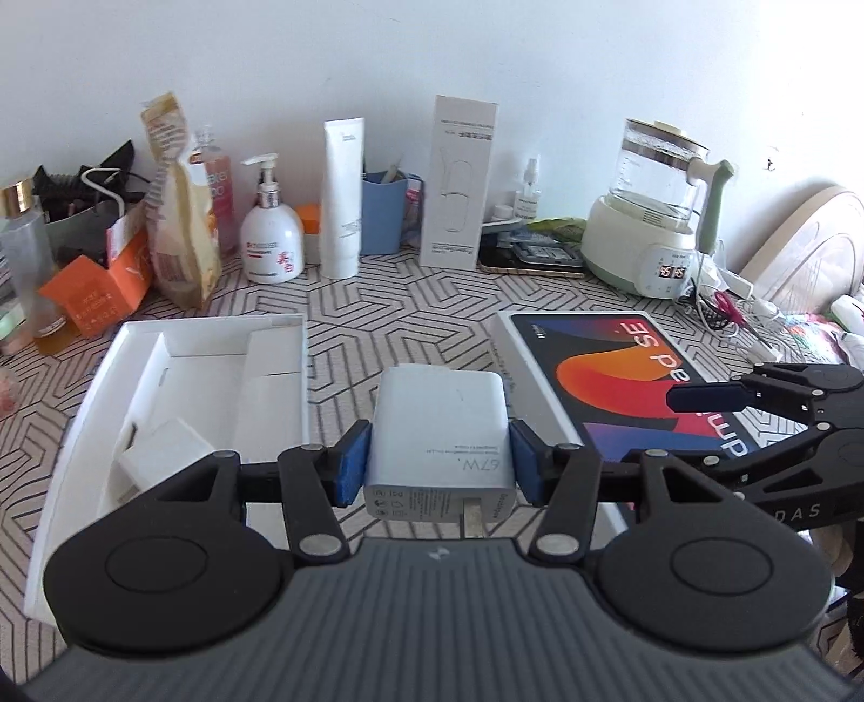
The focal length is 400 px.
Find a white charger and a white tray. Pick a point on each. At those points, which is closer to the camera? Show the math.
White charger: pixel (439, 452), depth ≈ 12.9 cm
White tray: pixel (163, 369), depth ≈ 28.3 cm
Compare the depths: 12.9 < 28.3
Answer: white charger
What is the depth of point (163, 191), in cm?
29.3
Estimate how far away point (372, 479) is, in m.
0.120
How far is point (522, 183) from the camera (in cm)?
57.5
